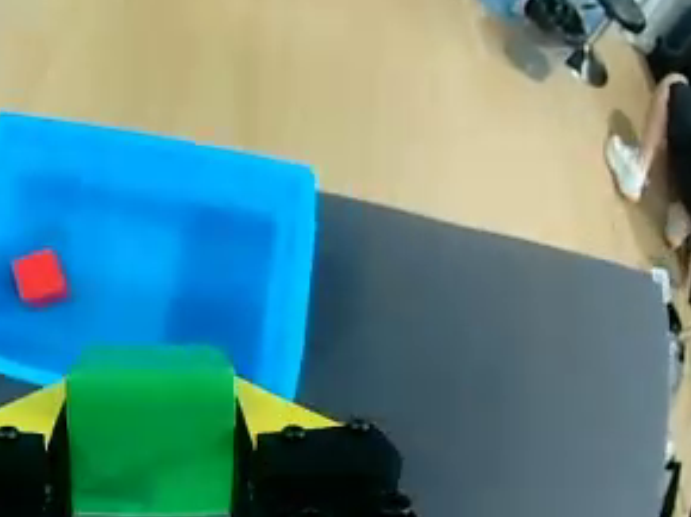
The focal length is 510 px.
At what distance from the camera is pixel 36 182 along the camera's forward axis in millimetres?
322

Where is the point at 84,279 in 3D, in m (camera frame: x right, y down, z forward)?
(-0.181, 0.018, 0.321)

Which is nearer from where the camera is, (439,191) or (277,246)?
(277,246)

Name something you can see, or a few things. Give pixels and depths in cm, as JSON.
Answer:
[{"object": "box", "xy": [177, 241], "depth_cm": 35.4}, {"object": "green cube", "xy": [148, 458], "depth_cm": 9.4}, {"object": "red cube", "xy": [39, 275], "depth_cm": 28.2}]

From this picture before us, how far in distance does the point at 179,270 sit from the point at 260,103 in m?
1.044

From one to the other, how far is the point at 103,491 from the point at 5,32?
154.2 centimetres

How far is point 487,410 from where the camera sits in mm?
405

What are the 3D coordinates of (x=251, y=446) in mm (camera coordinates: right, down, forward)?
(-16, 36, 92)

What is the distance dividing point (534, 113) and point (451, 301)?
1491 millimetres

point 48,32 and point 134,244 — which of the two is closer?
point 134,244

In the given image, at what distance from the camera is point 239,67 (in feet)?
4.316

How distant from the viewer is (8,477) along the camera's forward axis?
6.3 cm

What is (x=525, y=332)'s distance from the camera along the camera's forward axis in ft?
1.455

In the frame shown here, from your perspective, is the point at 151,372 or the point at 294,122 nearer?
the point at 151,372

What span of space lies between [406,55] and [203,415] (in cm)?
161.4

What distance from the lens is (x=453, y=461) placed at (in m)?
0.381

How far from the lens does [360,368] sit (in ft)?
1.238

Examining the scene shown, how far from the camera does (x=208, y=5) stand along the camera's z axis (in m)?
1.364
